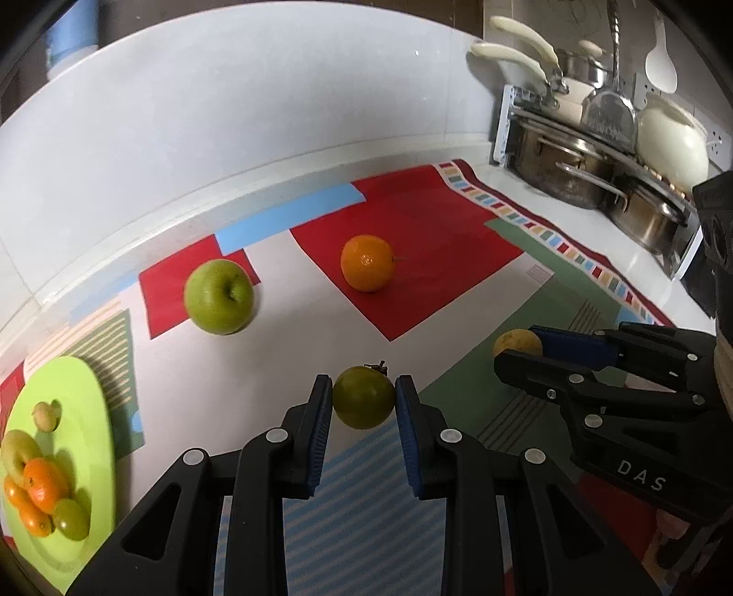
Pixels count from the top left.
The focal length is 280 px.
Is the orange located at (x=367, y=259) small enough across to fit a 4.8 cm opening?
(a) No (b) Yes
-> (b) Yes
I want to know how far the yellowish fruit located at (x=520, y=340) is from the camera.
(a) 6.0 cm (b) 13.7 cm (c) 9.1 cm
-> (b) 13.7 cm
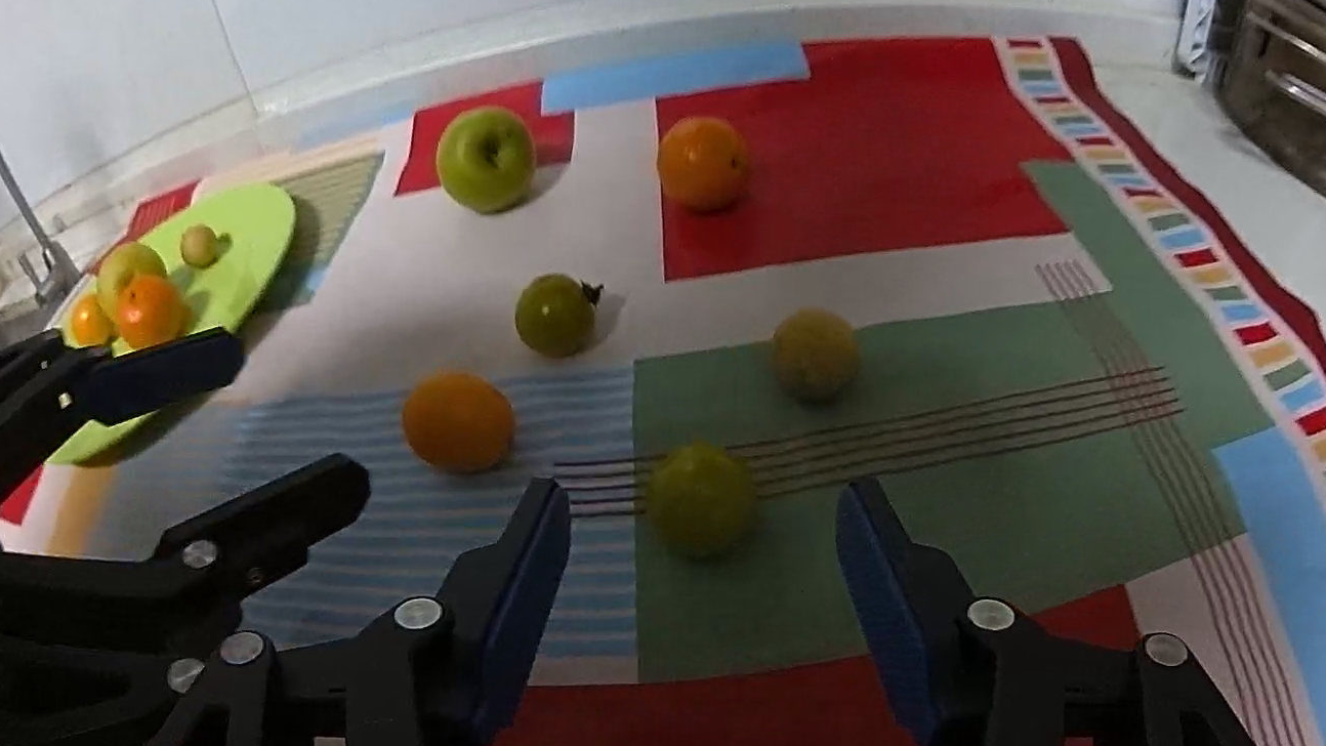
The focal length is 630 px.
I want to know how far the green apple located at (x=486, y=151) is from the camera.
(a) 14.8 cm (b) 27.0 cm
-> (b) 27.0 cm
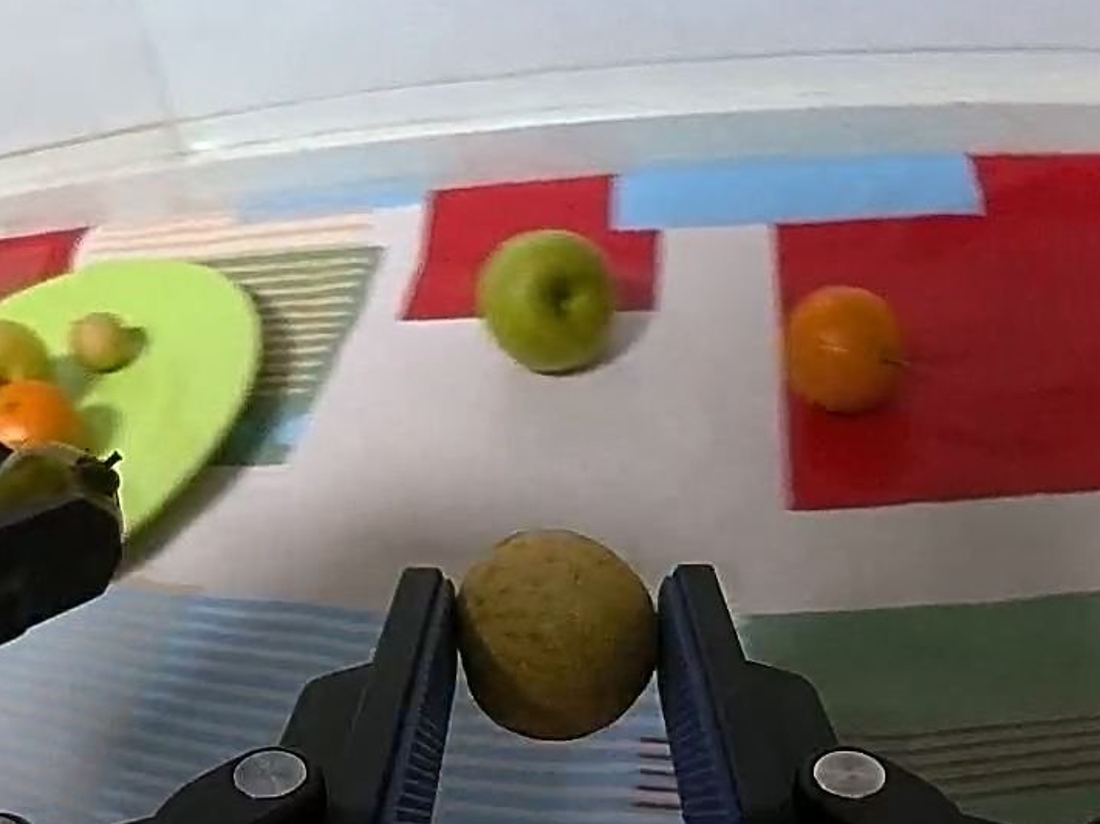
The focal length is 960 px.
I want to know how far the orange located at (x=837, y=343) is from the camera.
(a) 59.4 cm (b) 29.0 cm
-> (b) 29.0 cm
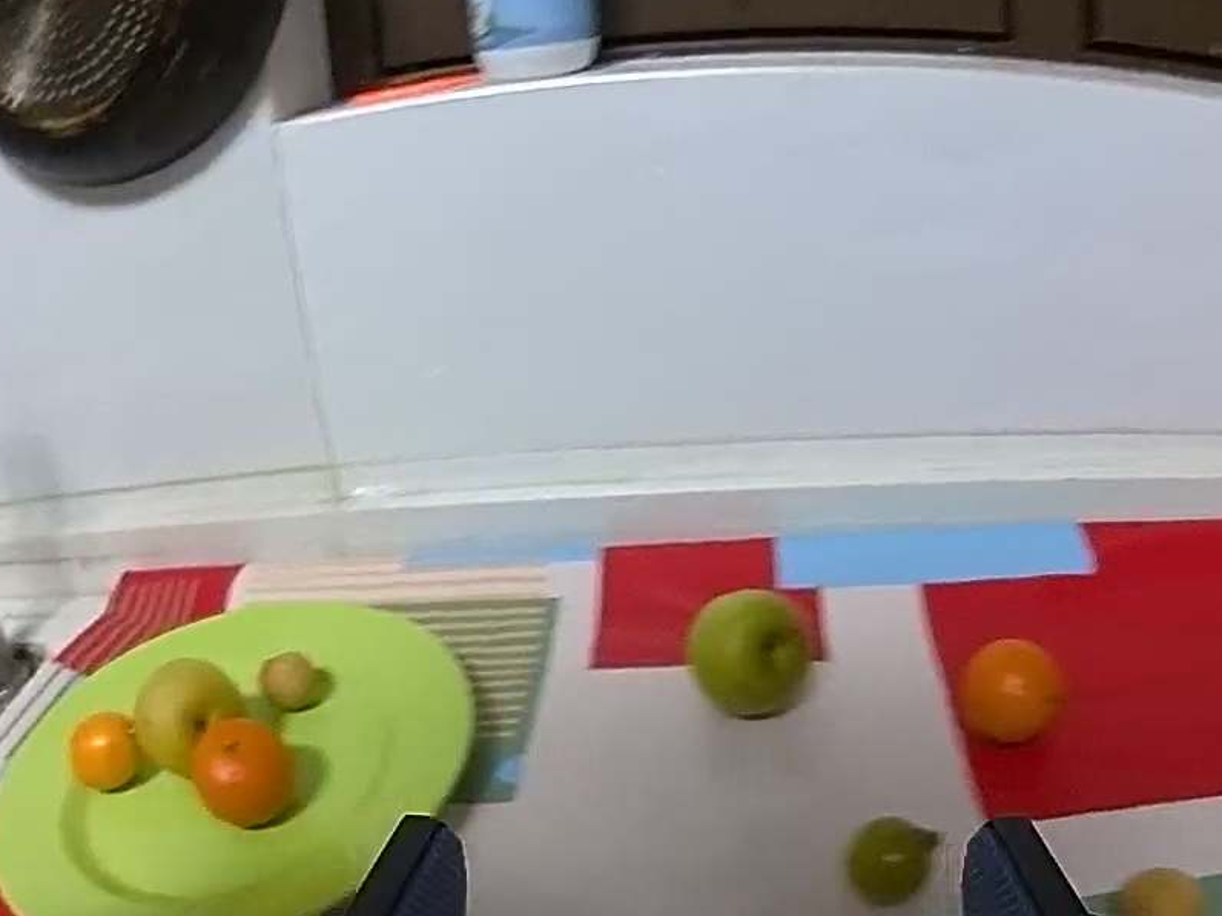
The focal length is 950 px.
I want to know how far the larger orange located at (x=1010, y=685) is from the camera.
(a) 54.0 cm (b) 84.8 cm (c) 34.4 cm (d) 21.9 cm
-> (c) 34.4 cm
